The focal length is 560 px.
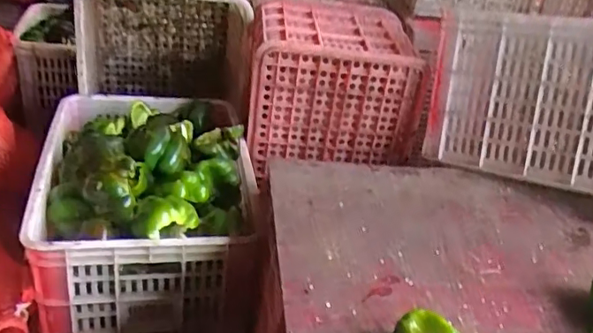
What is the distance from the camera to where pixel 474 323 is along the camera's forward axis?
70.5 cm

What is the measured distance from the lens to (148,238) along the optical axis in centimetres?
89.1

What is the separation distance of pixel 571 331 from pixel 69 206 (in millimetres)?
797

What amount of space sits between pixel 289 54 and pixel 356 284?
554 millimetres

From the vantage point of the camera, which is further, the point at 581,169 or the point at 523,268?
the point at 581,169

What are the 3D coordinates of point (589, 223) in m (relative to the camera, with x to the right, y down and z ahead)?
(0.509, 0.098, 0.942)

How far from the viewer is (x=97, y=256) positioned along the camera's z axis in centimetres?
87.3

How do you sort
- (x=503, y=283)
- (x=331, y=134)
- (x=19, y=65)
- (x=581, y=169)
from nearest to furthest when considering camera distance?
(x=503, y=283) → (x=581, y=169) → (x=331, y=134) → (x=19, y=65)

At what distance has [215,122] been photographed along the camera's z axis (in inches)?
51.54

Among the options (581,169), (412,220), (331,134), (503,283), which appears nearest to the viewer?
(503,283)

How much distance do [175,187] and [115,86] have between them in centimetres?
102.5

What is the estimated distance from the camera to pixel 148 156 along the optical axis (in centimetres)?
108.3

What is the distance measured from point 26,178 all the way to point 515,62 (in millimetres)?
965

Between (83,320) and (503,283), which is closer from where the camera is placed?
(503,283)

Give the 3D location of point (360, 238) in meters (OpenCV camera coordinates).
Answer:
(0.094, 0.105, 0.822)

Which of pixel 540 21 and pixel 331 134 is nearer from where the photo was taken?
pixel 540 21

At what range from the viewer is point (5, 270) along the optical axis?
3.209ft

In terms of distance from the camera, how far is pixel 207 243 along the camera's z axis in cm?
90.1

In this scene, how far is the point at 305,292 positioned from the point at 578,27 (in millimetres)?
644

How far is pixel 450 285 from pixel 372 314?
0.131 metres

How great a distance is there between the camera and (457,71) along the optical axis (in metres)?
1.053

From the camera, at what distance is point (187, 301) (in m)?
0.949

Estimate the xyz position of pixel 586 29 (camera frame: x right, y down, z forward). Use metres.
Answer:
(0.486, -0.230, 0.914)
